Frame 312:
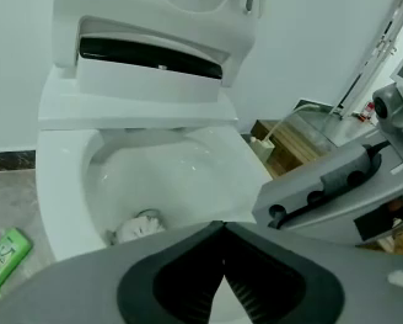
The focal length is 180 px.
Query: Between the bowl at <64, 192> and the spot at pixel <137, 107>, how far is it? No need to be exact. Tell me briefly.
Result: They're about 18 centimeters apart.
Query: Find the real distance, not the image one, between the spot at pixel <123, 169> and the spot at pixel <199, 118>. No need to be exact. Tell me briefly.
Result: Looks like 20 centimeters.
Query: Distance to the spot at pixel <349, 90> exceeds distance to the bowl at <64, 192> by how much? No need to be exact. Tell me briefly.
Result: The spot at pixel <349, 90> is farther by 133 centimeters.
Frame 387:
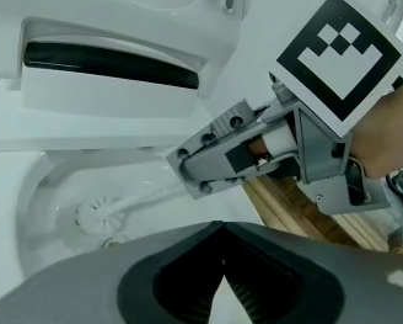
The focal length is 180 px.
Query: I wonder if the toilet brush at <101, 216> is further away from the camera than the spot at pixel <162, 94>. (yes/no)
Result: Yes.
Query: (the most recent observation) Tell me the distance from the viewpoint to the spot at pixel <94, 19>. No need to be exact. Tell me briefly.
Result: Depth: 18 centimeters.
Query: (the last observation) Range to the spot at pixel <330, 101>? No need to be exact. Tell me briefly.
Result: Estimated at 8 centimeters.
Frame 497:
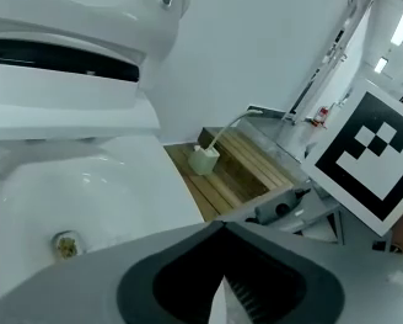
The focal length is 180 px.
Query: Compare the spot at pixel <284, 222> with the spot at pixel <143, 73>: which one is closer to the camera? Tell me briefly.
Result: The spot at pixel <284, 222>, it seems.
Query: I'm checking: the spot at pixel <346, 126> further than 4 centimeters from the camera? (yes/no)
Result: Yes.
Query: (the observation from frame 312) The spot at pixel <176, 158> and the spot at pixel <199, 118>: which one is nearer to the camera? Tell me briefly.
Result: The spot at pixel <199, 118> is closer to the camera.
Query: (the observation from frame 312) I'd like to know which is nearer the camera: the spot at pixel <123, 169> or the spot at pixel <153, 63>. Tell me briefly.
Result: It looks like the spot at pixel <153, 63> is nearer.
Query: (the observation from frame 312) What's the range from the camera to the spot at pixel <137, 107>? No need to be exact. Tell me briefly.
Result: 31 centimeters or so.
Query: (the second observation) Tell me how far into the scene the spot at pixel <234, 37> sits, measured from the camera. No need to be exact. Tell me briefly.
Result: That's 30 centimeters.
